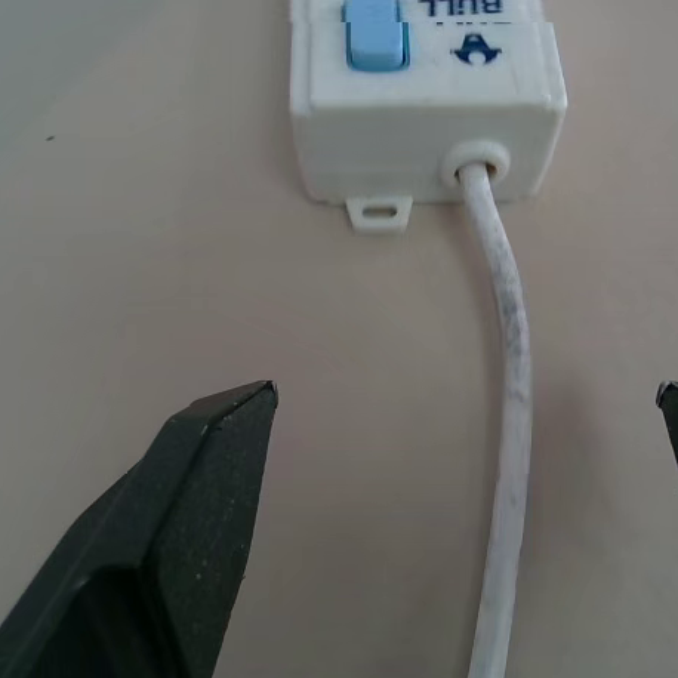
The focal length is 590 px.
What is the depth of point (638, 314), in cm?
13.7
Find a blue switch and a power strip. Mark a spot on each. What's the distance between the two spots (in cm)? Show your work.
Blue switch: pixel (376, 33), depth ≈ 12.8 cm
Power strip: pixel (413, 89), depth ≈ 12.5 cm
Offset across the image ≈ 1.6 cm
Depth offset = 12.8 - 12.5 = 0.3 cm
Straight-line distance = √(offset across the image² + depth offset²) = √(1.6² + 0.3²) = 1.6 cm
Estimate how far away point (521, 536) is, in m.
0.110
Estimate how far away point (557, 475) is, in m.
0.117
